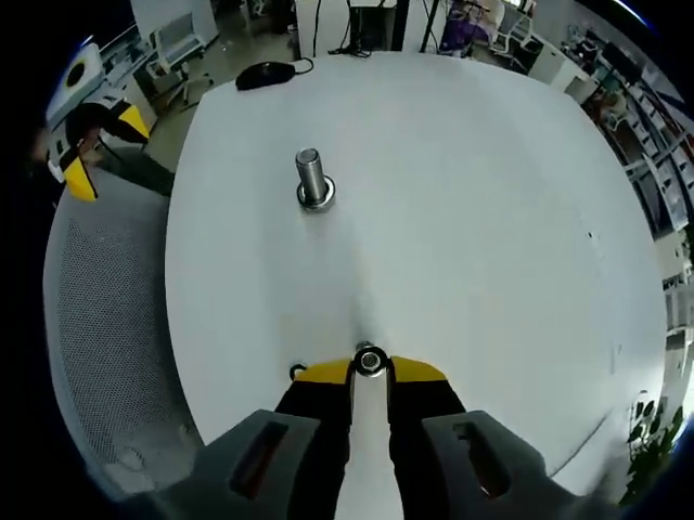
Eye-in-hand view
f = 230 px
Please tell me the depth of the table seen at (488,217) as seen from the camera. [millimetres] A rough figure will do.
~226 mm.

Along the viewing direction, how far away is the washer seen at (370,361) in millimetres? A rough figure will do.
~120 mm.

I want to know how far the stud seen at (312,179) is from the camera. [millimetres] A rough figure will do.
~175 mm.

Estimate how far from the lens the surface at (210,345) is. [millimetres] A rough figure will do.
~174 mm.

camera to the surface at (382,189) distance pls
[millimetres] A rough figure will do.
~228 mm.

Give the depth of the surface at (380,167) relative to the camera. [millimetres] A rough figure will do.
~236 mm.

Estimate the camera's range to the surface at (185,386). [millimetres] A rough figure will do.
~157 mm.

